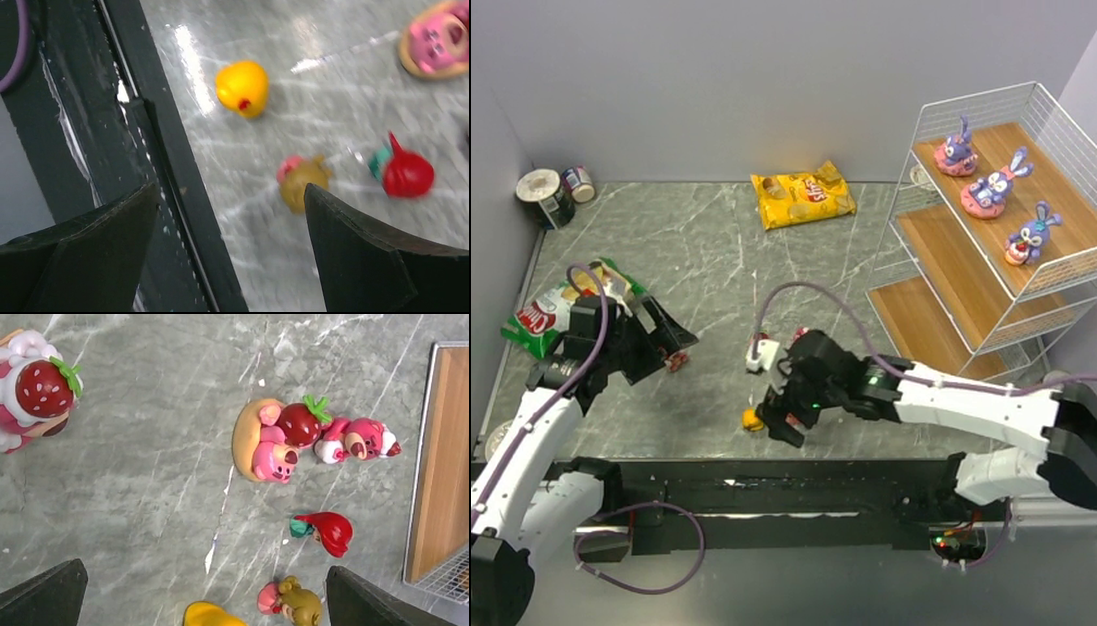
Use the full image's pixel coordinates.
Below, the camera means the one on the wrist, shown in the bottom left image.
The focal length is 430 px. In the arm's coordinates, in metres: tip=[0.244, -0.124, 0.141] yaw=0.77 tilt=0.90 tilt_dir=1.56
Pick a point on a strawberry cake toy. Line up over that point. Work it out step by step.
Strawberry cake toy: at (21, 393)
Where the gripper would land: (58, 500)
Gap right in the image ~ -0.035 m
Gap up in the image ~ 0.059 m
Image right, in the arm's axes = (cos(yaw), sin(yaw)) = (cos(0.77), sin(0.77)) = (0.718, 0.696)
Image up, in the arm's axes = (-sin(yaw), cos(yaw)) = (-0.696, 0.718)
Move = gap right * image right + gap up * image up = -0.035 * (0.718, 0.696) + 0.059 * (-0.696, 0.718) = (-0.066, 0.018) m
Goal = tip + move = (0.244, -0.124) + (-0.066, 0.018) = (0.178, -0.106) m
Length of the move = sqrt((-0.066)**2 + 0.018**2) = 0.068 m
Lined up to begin with (within 0.02 m)? 0.068 >= 0.02, so no
